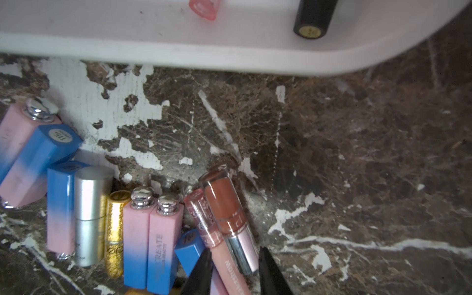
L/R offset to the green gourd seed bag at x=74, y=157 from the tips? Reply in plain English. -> I can't answer that: there isn't a green gourd seed bag in the photo.
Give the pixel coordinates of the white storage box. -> x=230, y=56
